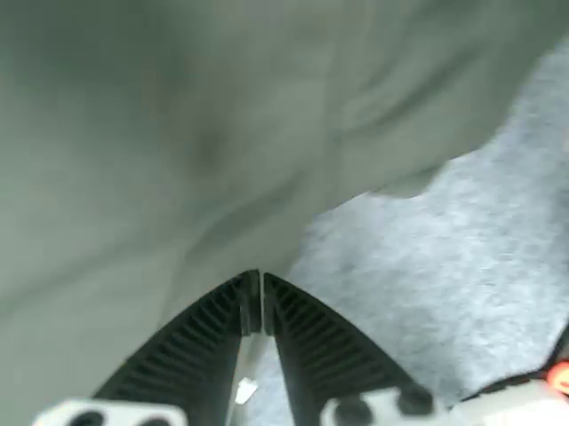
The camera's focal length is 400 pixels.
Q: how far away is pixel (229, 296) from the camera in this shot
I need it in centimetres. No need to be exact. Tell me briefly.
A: Pixel (229, 296) is at a depth of 12 cm.
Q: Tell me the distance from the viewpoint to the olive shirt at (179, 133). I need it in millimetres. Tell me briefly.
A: The distance between the lens and the olive shirt at (179, 133) is 170 mm.
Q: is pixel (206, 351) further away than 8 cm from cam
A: Yes
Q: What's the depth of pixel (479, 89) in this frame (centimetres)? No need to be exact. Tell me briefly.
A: Pixel (479, 89) appears at a camera distance of 17 cm.
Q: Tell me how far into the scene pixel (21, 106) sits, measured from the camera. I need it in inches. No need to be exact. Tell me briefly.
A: Measured from the camera, pixel (21, 106) is 6 in away.
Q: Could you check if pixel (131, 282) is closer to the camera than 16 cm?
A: No
